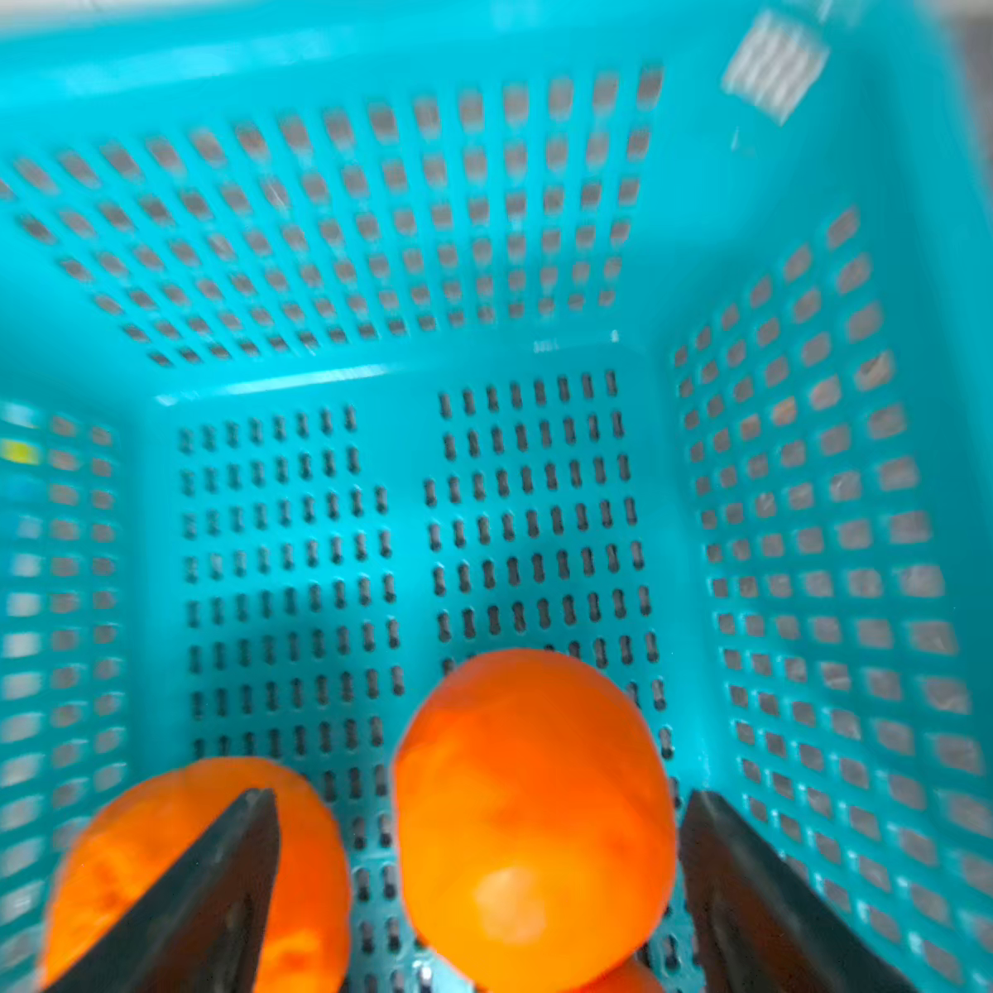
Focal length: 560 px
Prompt: Tell me the along-axis distance from the gripper's tips to the teal basket seen at 324,59.
Response: 78mm

Prompt: Vertically, in the gripper's view, how far is the teal basket seen at 324,59 from the jaws' center line?
Response: up: 112mm

Prompt: Determine if the teal basket seen at 324,59 is positioned left of the end effector. Yes or no?
Response: yes

